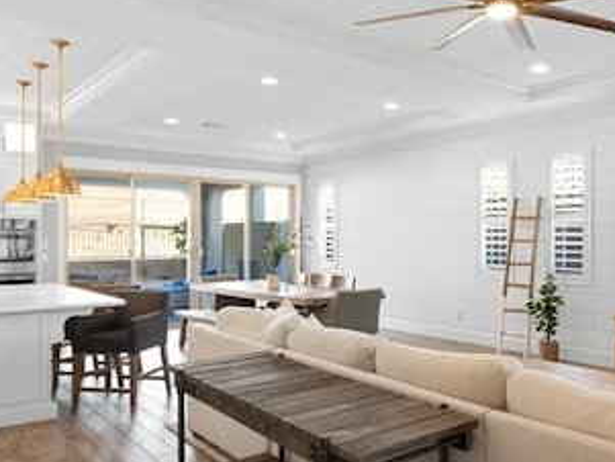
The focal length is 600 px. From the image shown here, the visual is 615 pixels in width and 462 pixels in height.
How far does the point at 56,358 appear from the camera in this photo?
5.42 meters

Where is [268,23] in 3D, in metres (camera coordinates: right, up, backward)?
(-0.23, 1.43, -4.31)

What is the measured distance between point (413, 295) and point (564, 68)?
417 cm

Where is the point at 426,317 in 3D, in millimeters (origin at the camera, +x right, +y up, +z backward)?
(1680, -1221, -8166)

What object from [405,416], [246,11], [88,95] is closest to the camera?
[405,416]

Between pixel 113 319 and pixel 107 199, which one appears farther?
pixel 107 199

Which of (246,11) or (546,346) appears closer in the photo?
(246,11)

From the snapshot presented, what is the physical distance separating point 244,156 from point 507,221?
4.77 meters

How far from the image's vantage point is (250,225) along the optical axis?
10.5 m

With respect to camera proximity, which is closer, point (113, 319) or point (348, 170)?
point (113, 319)

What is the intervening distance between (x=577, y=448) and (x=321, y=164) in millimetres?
8849

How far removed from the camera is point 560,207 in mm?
6276

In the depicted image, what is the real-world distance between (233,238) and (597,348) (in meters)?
6.42

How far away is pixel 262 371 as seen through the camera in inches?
112

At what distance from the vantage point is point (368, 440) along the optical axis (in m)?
1.81

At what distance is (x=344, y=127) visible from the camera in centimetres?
839

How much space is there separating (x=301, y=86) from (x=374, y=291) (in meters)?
2.20

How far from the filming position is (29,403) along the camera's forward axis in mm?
4910

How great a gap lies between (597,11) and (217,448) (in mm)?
3822

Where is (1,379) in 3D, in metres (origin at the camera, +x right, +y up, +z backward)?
(-2.11, -1.07, -4.85)

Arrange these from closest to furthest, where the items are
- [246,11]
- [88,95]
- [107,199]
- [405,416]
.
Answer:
[405,416], [246,11], [88,95], [107,199]

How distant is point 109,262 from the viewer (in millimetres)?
9473

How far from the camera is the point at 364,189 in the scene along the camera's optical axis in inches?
368
